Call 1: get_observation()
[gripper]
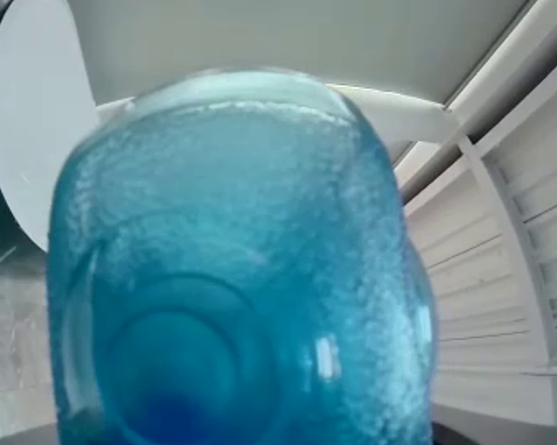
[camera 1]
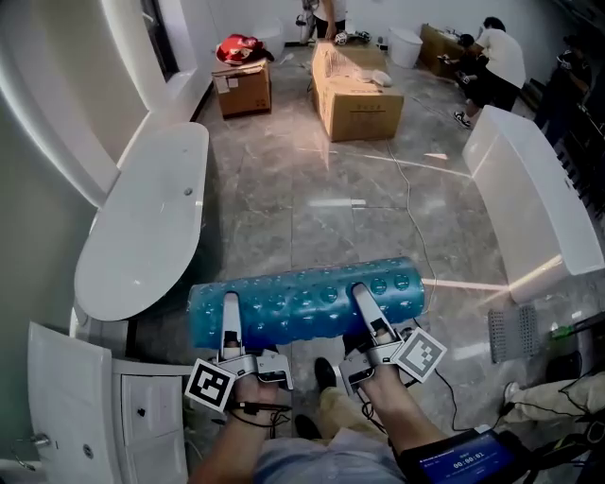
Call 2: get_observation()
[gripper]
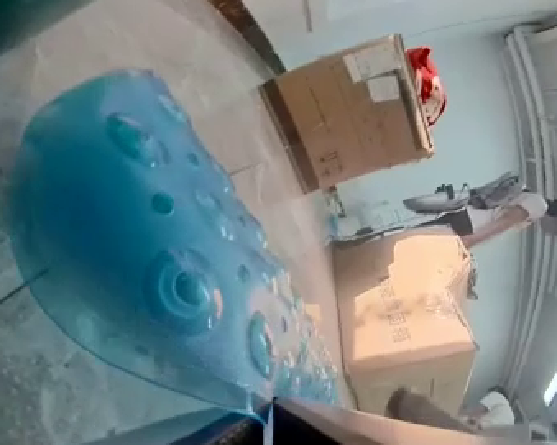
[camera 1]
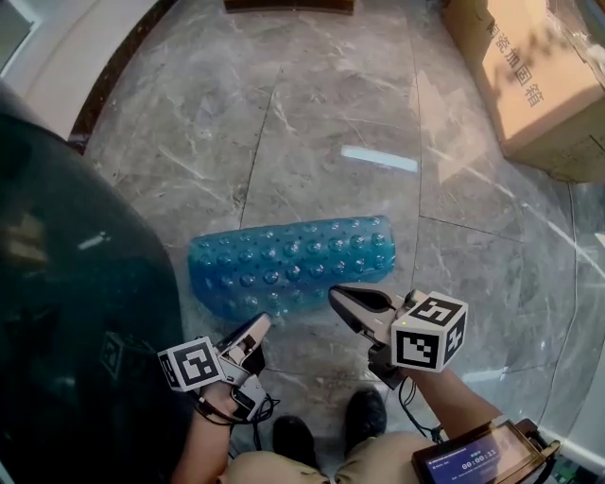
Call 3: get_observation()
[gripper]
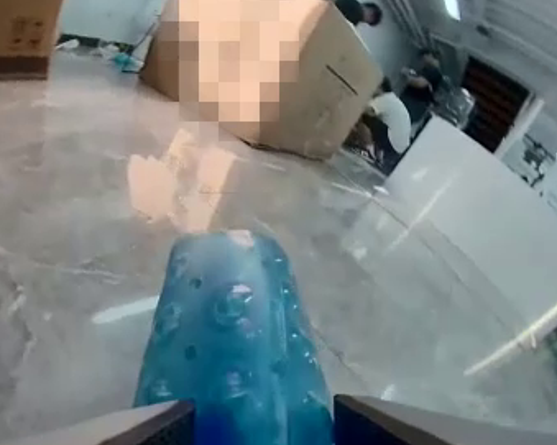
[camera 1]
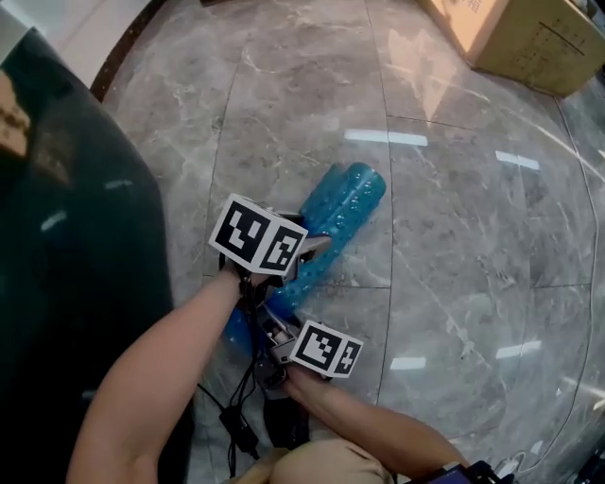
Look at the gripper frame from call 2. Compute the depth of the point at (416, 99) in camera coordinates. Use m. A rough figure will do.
about 0.8 meters
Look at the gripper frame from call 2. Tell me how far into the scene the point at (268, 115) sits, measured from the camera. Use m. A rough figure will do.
about 0.9 meters
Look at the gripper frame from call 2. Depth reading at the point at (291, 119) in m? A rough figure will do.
about 0.9 meters
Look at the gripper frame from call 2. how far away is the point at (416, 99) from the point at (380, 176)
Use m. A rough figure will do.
about 2.0 meters
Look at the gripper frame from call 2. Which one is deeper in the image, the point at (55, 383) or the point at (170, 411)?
the point at (170, 411)
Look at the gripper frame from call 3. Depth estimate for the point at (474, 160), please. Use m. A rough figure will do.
about 1.3 meters
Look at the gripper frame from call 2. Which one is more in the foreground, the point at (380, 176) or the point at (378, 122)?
the point at (378, 122)
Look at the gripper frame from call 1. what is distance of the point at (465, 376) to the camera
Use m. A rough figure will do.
about 1.7 meters
